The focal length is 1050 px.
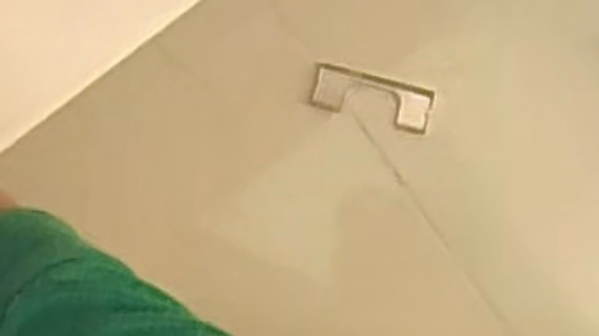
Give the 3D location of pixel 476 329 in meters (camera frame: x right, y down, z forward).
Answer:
(0.096, 0.087, 0.565)

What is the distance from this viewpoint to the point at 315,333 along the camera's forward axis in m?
0.583

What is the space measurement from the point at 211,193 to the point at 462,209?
0.453ft

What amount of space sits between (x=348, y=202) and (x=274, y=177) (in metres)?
0.043

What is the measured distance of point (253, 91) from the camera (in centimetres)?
57.6

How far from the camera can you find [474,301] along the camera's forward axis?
1.852ft

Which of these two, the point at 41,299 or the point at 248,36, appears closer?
the point at 41,299

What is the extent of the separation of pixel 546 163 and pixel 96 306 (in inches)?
11.60

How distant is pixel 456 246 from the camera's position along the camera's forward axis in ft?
1.857

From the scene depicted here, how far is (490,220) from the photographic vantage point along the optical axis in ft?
1.843

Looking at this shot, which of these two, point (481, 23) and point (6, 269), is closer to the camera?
point (6, 269)

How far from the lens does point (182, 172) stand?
582mm

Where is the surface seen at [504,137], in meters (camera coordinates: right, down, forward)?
(0.109, -0.016, 0.560)

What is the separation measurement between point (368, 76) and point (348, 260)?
101 millimetres

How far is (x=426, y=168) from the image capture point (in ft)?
1.859

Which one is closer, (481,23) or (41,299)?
(41,299)

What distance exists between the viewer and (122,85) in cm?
57.3

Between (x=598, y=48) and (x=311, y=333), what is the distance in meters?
0.217

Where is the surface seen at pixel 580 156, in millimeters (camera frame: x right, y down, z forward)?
(148, -6, 554)

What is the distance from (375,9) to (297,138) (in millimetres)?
81

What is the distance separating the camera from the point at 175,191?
0.582 meters
